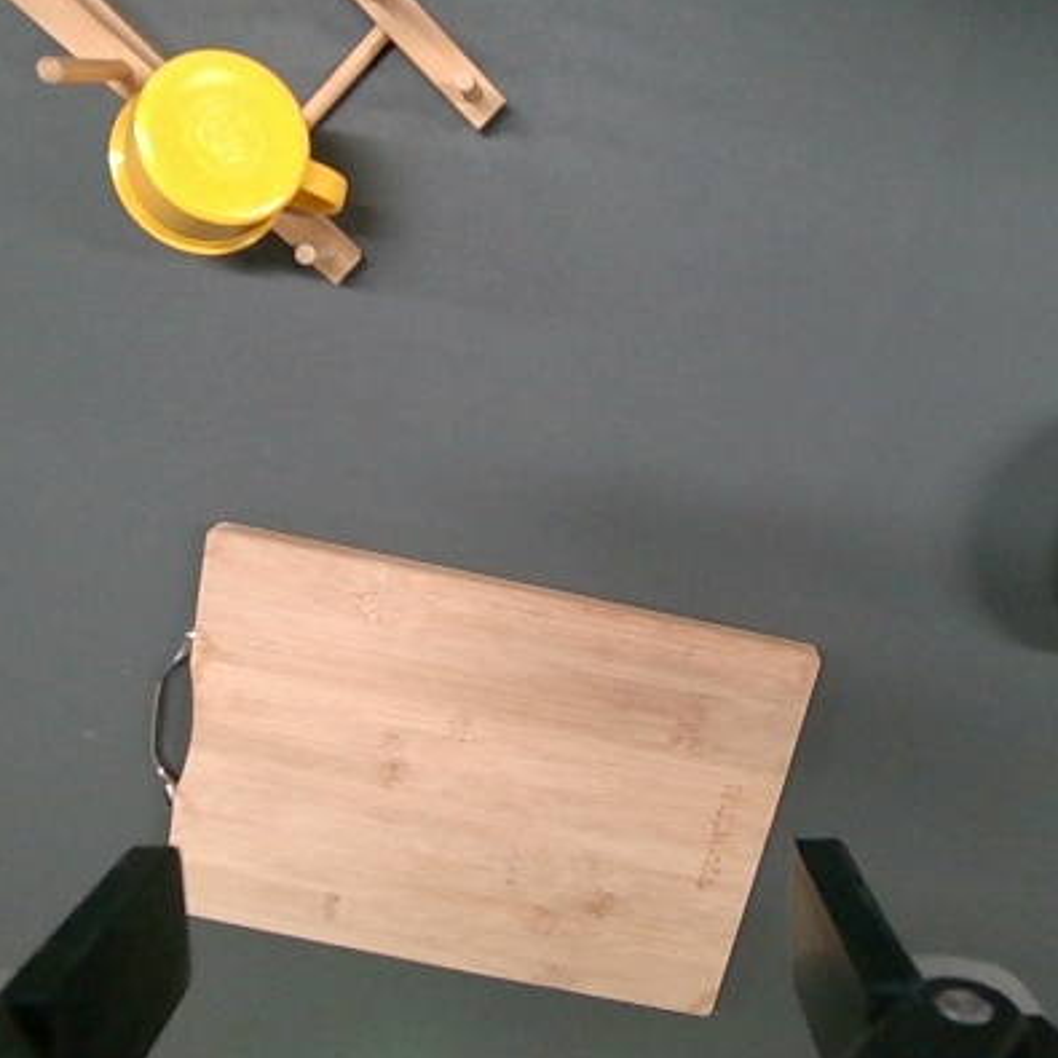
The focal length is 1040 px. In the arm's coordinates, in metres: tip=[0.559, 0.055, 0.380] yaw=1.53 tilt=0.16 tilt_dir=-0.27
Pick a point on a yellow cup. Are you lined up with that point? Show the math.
Yellow cup: at (212, 137)
Going straight down, the gripper lands at: (562, 460)
Gap right in the picture ~ -0.130 m
Gap up in the picture ~ 0.151 m
Picture right, in the arm's axes = (cos(yaw), sin(yaw)) = (cos(1.53), sin(1.53)) = (0.041, 0.999)
Picture up, in the arm's axes = (-sin(yaw), cos(yaw)) = (-0.999, 0.041)
Move = gap right * picture right + gap up * picture up = -0.130 * (0.041, 0.999) + 0.151 * (-0.999, 0.041) = (-0.156, -0.124) m
Target = tip + move = (0.559, 0.055) + (-0.156, -0.124) = (0.403, -0.069) m
Distance to move = sqrt((-0.156)**2 + (-0.124)**2) = 0.199 m
Lined up (within 0.02 m)? 0.199 >= 0.02, so no
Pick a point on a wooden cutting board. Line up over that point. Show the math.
Wooden cutting board: at (462, 772)
Going straight down, the gripper lands at: (562, 460)
Gap right in the picture ~ -0.059 m
Gap up in the picture ~ -0.174 m
Picture right, in the arm's axes = (cos(yaw), sin(yaw)) = (cos(1.53), sin(1.53)) = (0.041, 0.999)
Picture up, in the arm's axes = (-sin(yaw), cos(yaw)) = (-0.999, 0.041)
Move = gap right * picture right + gap up * picture up = -0.059 * (0.041, 0.999) + (-0.174) * (-0.999, 0.041) = (0.171, -0.066) m
Target = tip + move = (0.559, 0.055) + (0.171, -0.066) = (0.730, -0.011) m
Distance to move = sqrt(0.171**2 + (-0.066)**2) = 0.183 m
Already lined up (within 0.02 m)? 0.183 >= 0.02, so no
